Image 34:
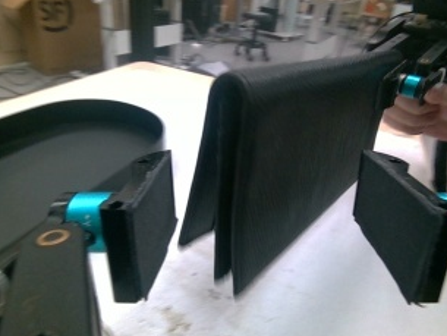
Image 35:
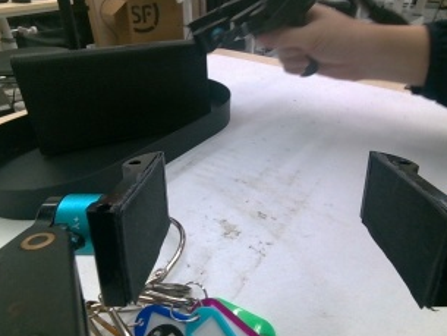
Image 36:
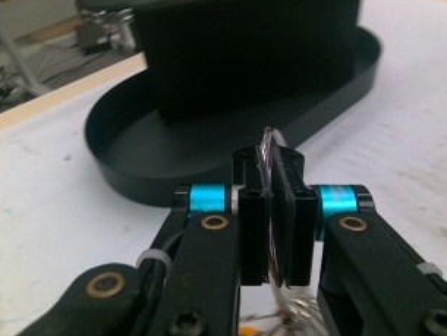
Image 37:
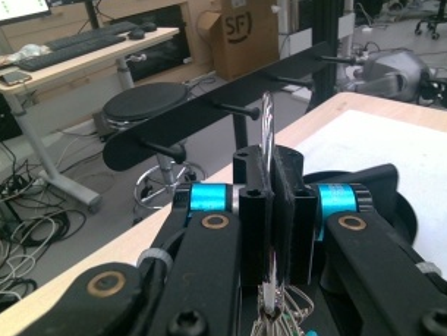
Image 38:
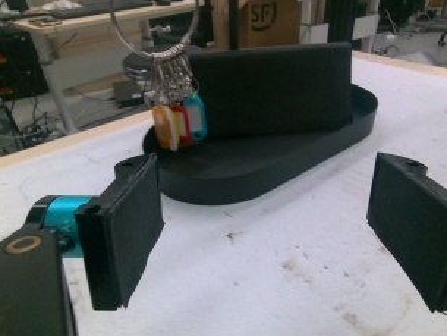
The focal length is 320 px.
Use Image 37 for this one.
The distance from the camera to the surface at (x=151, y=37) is 56.3 in.
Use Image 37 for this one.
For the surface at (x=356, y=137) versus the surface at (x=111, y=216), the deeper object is the surface at (x=111, y=216).
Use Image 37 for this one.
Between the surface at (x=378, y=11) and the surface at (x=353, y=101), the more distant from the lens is the surface at (x=378, y=11).
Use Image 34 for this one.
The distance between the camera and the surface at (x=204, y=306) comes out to 8.0 in.
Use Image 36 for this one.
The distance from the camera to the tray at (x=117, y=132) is 11.4 in.
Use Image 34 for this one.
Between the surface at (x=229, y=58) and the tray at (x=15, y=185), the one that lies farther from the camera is the surface at (x=229, y=58).
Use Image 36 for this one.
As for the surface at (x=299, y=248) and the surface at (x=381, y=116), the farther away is the surface at (x=381, y=116).
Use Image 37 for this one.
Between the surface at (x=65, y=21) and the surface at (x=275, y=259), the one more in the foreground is the surface at (x=275, y=259).
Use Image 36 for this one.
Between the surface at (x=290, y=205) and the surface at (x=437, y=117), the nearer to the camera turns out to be the surface at (x=290, y=205).
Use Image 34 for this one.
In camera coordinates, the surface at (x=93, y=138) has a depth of 14.7 in.
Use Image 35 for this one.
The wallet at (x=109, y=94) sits 13.1 in from the camera.
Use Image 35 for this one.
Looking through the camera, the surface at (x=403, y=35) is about 12.6 in away.
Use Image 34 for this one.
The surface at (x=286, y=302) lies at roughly 8.2 in from the camera.
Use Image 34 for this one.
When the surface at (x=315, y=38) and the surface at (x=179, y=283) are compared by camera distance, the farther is the surface at (x=315, y=38).
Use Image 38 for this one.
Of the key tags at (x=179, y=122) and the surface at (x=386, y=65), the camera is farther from the surface at (x=386, y=65).
